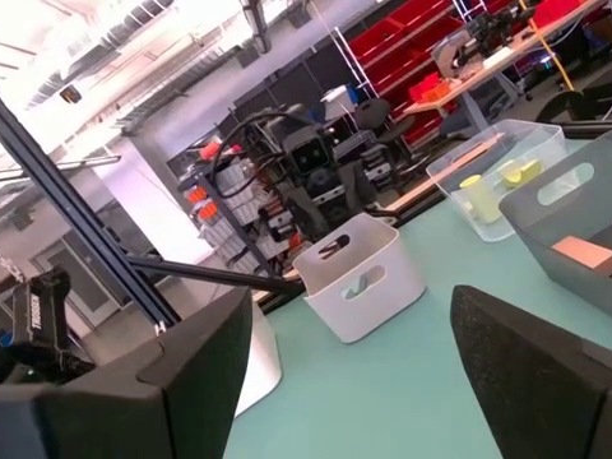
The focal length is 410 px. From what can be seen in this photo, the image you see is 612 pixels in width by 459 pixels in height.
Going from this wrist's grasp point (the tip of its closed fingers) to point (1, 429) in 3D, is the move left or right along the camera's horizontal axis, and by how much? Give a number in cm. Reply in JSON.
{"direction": "left", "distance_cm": 3.8}

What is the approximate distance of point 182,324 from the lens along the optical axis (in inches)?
3.12

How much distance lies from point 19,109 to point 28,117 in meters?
0.274

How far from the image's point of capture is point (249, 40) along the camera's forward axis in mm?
4435

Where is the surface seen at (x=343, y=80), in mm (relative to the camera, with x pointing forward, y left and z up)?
(4269, -389, 1536)

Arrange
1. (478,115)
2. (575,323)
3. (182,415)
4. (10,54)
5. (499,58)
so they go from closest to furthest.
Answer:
(182,415) → (575,323) → (499,58) → (478,115) → (10,54)

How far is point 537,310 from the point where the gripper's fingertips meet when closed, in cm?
30.7

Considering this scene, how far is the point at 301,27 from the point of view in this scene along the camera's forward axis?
4.360 metres

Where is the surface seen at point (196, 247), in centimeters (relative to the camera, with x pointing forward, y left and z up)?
(489.2, 128.7, -21.9)

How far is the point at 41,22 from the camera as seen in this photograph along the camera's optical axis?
3455 mm

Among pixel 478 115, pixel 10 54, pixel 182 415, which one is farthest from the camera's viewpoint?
pixel 10 54

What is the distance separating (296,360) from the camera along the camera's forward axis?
0.528 meters

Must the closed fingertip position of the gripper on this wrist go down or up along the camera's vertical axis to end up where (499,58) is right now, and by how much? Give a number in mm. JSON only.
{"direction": "up", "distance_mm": 962}

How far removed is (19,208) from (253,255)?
296.6 centimetres

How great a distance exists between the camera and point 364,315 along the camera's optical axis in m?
0.469

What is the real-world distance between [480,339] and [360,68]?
14.407 ft

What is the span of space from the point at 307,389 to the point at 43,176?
1.725 ft

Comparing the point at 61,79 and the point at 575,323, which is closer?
the point at 575,323

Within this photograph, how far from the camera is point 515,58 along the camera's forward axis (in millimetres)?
2252

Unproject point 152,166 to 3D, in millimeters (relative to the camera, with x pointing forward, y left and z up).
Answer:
(4764, 1768, 726)

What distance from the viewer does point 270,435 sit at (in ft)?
1.387

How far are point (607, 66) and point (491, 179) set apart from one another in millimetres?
3616

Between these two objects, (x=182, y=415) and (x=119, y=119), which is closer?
(x=182, y=415)

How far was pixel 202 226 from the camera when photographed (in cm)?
275.6

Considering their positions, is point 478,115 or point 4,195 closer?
point 478,115

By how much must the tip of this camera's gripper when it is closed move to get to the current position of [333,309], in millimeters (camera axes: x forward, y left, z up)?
(355, -19, -70)

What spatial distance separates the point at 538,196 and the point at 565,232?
4.3 centimetres
